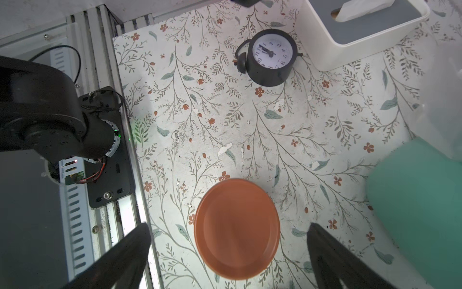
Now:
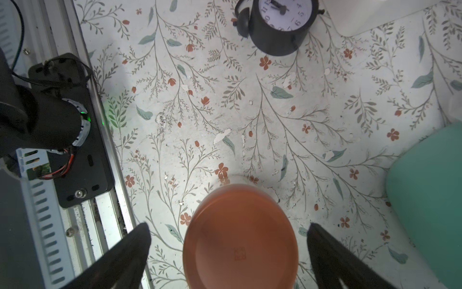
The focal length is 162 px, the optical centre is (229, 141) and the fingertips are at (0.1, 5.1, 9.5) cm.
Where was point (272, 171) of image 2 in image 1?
[267, 178]
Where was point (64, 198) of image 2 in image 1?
[93, 199]
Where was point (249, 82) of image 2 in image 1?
[247, 106]
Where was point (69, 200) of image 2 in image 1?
[97, 201]
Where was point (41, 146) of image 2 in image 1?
[84, 154]
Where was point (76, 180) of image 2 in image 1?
[105, 184]
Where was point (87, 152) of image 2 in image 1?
[116, 162]
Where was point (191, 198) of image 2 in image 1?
[198, 201]
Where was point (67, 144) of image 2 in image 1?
[102, 154]
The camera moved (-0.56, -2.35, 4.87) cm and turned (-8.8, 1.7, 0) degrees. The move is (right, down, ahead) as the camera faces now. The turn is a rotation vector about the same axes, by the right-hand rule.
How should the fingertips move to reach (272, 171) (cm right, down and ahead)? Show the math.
In image 1: (267, 178)
Lens distortion: small
Without the rotation = (267, 178) rotated by (8.8, -1.7, 0) degrees = (261, 152)
Shift in y = 152 - 171 = -19 px
Pixels from centre = 152 - 141 = 11 px
Depth = (focal length * move down - pixels from centre * move ahead) / shift = (162 * (-2.35) - 11 * 4.87) / (-19) = (-380.7 - 53.57) / (-19) = -434.27 / (-19) = 22.9 cm
Right of the camera ≈ 6.2 cm
Down from the camera ≈ 3.9 cm
From the fingertips = (right, down, depth) - fingertips = (6.2, 3.9, 22.9) - (0.1, 5.1, 9.5) = (6.1, -1.2, 13.4) cm
If I closed now, would that point be between the fingertips? no
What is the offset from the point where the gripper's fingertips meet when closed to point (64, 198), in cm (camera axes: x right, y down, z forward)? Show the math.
In image 1: (93, 199)
Lens distortion: small
Without the rotation = (93, 199) rotated by (8.8, -1.7, 0) degrees = (91, 173)
Shift in x = 91 - 64 = 27 px
Pixels from centre = 91 - 229 = -138 px
Depth = (focal length * move right - pixels from centre * move ahead) / shift = (162 * (-0.56) - (-138) * 4.87) / 27 = (-90.72 - (-672.06)) / 27 = 581.34 / 27 = 21.5 cm
Right of the camera ≈ -22.0 cm
Down from the camera ≈ 7.1 cm
From the fingertips = (right, down, depth) - fingertips = (-22.0, 7.1, 21.5) - (0.1, 5.1, 9.5) = (-22.1, 2.0, 12.0) cm
If I closed now, would that point be between the fingertips? no
